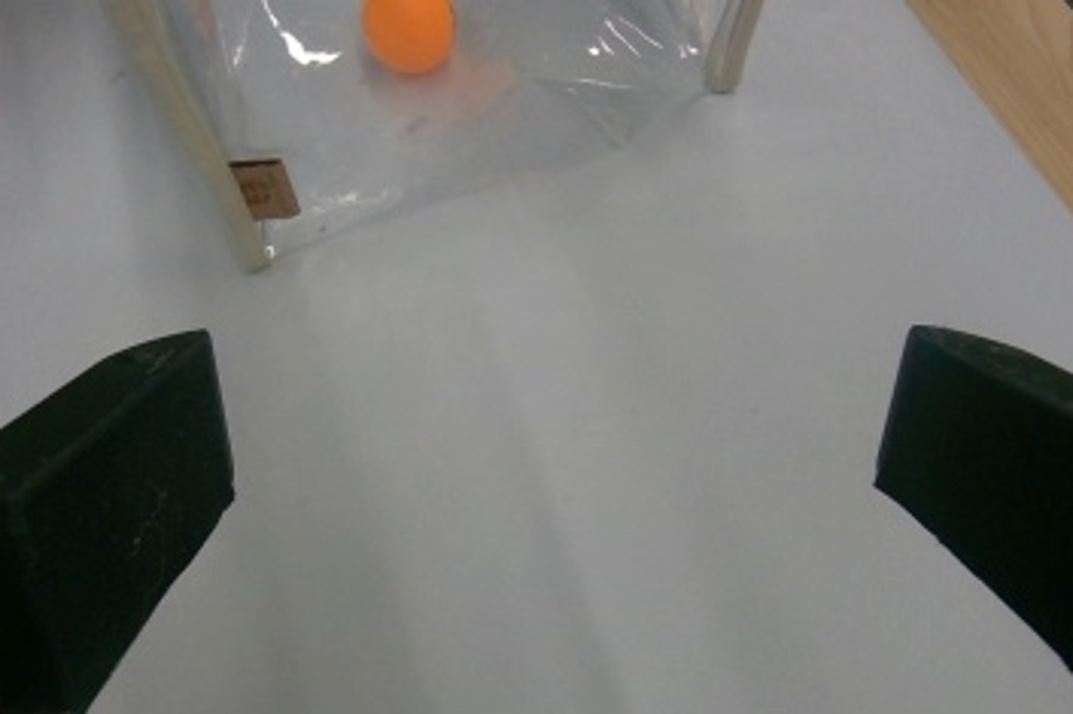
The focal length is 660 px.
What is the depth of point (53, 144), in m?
0.29
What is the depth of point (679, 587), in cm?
23.2
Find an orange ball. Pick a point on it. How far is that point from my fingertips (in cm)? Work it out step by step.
Where the fingertips would meet: pixel (558, 402), depth ≈ 11.2 cm
Orange ball: pixel (414, 53), depth ≈ 29.4 cm
Forward = object depth - fingertip depth = 29.4 - 11.2 = 18.2 cm
Right of the fingertips ≈ -5.0 cm
Down from the fingertips ≈ -14.5 cm
Distance = √(forward² + right² + down²) = √(18.2² + (-5.0)² + (-14.5)²) = 23.8 cm
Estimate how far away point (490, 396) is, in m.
0.25
